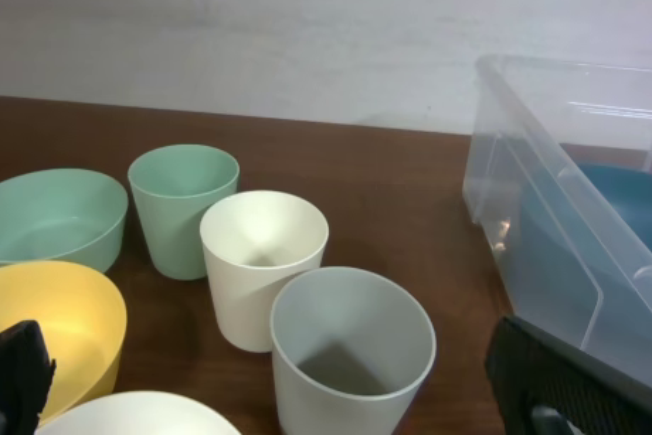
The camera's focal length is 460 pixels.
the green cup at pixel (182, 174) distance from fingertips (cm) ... 28.8
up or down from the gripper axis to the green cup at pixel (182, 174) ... down
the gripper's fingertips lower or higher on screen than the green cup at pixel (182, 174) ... lower
